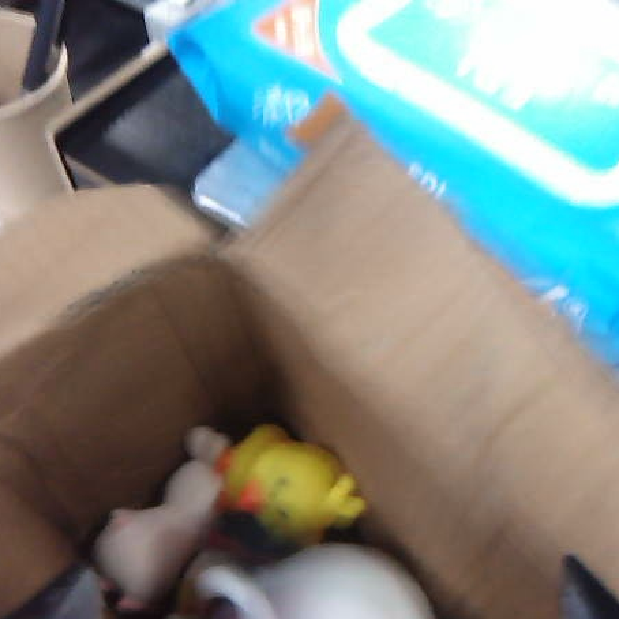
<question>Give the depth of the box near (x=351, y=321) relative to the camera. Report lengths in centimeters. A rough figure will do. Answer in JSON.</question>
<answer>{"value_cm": 18}</answer>
